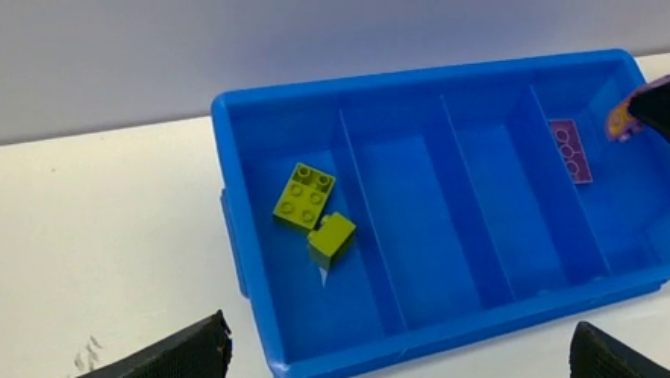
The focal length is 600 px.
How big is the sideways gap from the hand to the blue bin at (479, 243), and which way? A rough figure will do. 5 cm right.
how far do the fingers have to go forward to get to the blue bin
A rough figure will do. 22 cm.
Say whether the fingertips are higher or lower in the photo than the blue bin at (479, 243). Lower.
